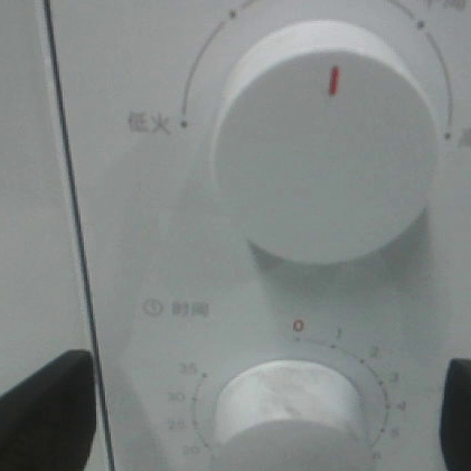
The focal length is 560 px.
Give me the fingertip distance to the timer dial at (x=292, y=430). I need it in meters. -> approx 0.008m
